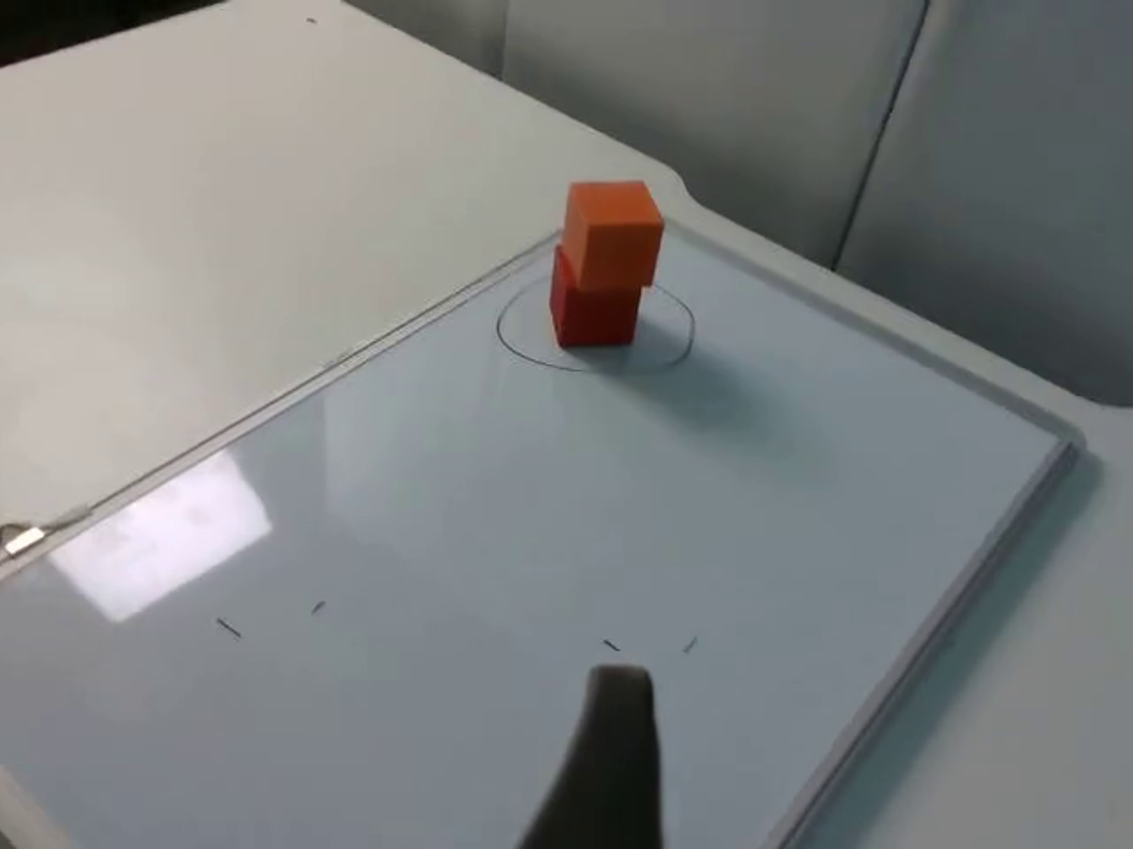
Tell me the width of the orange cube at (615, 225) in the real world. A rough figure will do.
Approximately 6 centimeters.
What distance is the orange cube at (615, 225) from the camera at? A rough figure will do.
Approximately 65 centimeters.
